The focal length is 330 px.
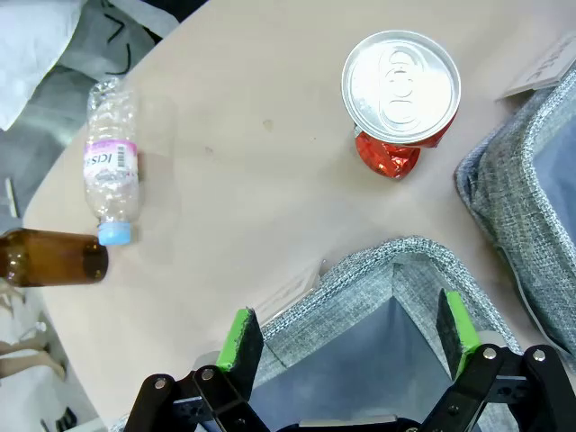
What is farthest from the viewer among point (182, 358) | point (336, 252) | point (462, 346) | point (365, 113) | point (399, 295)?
point (182, 358)

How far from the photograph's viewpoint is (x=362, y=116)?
0.437 ft

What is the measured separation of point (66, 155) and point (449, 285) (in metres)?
0.440

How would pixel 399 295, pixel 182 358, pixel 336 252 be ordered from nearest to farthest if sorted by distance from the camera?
pixel 399 295 → pixel 336 252 → pixel 182 358

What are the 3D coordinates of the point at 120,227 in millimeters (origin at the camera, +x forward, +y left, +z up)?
(280, 159, -6)

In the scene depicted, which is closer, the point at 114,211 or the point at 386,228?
the point at 386,228

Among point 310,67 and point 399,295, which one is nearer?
point 399,295

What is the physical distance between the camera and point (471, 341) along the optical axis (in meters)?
0.094

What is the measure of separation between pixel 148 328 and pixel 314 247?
7.16 inches

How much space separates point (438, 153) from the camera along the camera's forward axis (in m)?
0.232

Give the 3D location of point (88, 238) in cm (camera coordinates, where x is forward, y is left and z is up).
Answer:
(29.8, 20.9, -1.9)

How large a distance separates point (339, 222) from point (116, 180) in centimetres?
20.6

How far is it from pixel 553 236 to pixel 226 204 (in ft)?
0.786

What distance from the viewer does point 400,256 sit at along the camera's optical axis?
0.528 ft

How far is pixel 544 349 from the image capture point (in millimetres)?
79

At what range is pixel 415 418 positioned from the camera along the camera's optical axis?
0.681ft

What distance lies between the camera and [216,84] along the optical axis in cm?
29.4

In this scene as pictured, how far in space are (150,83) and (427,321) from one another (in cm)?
35.5

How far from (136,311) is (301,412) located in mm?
185

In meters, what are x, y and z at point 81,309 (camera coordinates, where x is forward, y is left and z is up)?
(0.320, 0.242, -0.103)

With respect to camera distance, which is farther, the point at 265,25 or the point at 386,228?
the point at 265,25

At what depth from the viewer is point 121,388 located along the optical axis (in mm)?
294

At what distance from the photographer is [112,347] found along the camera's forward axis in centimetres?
30.1
